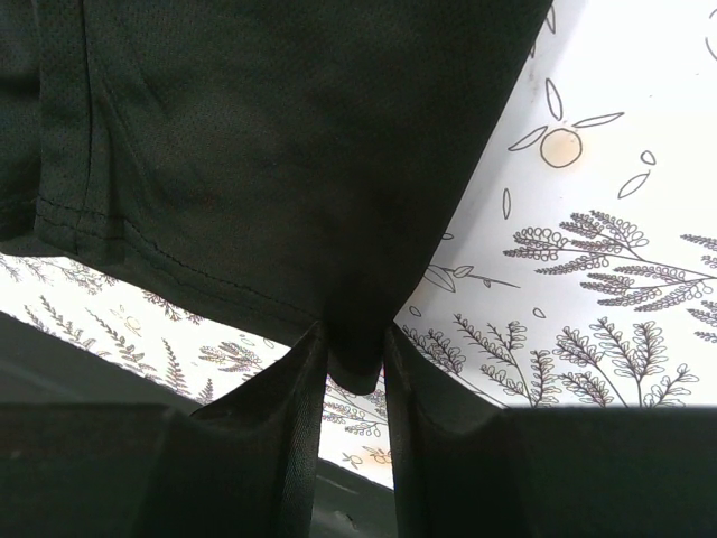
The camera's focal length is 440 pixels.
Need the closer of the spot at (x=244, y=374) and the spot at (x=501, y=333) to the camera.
the spot at (x=501, y=333)
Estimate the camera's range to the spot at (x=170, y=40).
~11.3 cm
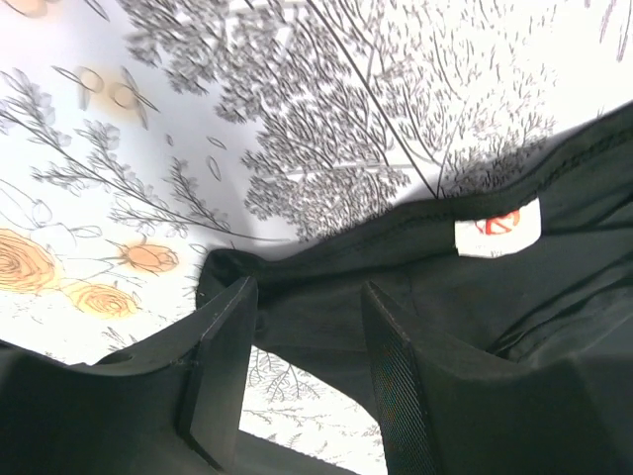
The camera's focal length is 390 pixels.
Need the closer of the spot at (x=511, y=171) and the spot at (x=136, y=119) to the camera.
the spot at (x=136, y=119)
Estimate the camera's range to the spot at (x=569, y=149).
~13.1 cm
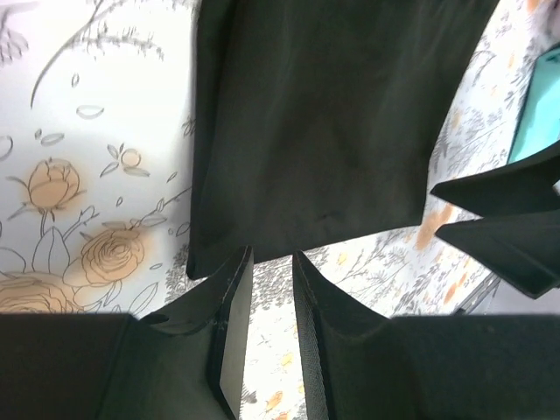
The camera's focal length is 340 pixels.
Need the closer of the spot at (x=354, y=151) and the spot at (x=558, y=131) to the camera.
the spot at (x=354, y=151)
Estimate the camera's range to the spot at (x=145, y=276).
~16.4 cm
